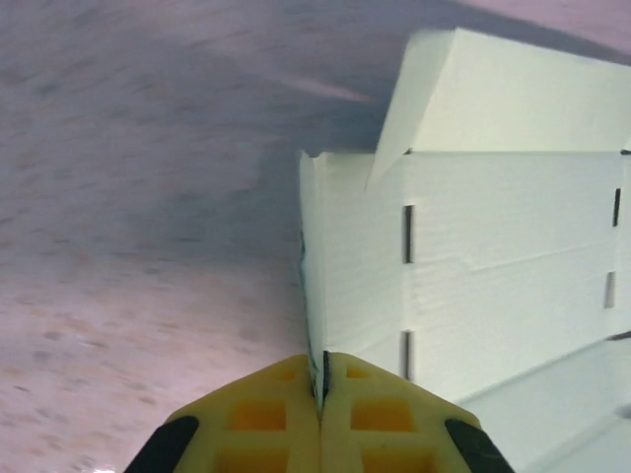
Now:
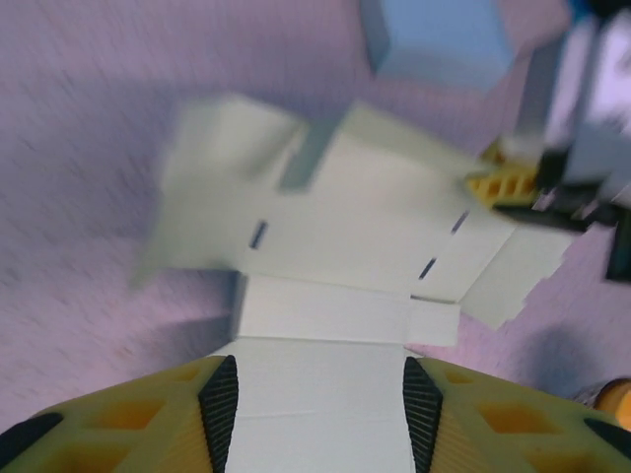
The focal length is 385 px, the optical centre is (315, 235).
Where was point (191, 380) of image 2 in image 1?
on the gripper
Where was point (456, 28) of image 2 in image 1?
out of view
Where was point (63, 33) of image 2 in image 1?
out of view
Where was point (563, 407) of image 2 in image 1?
on the gripper
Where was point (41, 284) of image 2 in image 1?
[281, 350]
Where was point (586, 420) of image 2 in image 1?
on the gripper
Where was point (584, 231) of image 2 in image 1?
out of view
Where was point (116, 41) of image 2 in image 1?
out of view
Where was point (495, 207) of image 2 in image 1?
out of view
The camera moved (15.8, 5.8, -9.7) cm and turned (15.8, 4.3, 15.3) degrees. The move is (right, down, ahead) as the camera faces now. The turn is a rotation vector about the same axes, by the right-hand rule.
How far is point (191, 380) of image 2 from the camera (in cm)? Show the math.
Same point in image 1: it moves with the camera, so can't triangulate
Depth ≈ 7.6 cm
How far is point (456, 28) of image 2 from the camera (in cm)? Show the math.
Same point in image 1: out of view, so can't triangulate
Depth ≈ 39.0 cm
